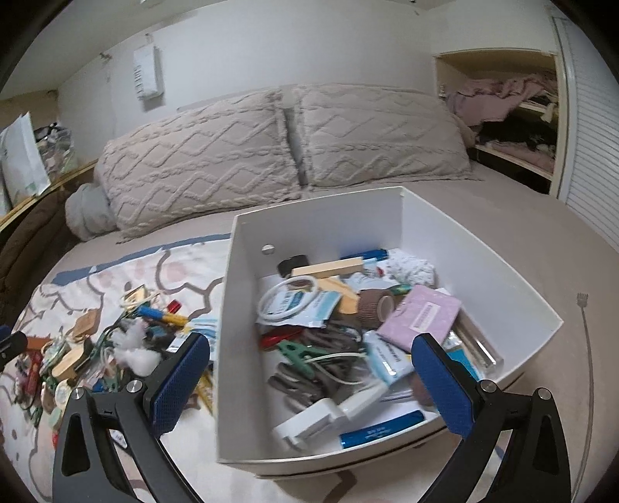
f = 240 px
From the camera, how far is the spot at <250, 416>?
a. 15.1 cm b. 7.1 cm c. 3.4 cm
a.
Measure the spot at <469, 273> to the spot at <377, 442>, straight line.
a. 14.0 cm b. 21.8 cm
b.
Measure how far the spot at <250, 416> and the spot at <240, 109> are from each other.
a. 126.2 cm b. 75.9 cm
b.
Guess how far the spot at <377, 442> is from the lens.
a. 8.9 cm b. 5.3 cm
a.
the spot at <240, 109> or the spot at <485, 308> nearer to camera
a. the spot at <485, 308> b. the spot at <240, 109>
a.
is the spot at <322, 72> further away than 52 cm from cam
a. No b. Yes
b.
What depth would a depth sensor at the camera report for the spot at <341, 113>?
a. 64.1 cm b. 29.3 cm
a.
